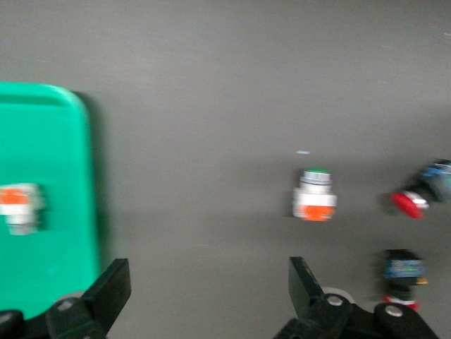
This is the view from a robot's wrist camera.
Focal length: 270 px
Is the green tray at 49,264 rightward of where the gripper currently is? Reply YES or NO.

NO

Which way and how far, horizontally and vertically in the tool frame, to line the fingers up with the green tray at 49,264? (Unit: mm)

247 mm left, 90 mm down

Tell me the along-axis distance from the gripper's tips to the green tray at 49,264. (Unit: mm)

218 mm

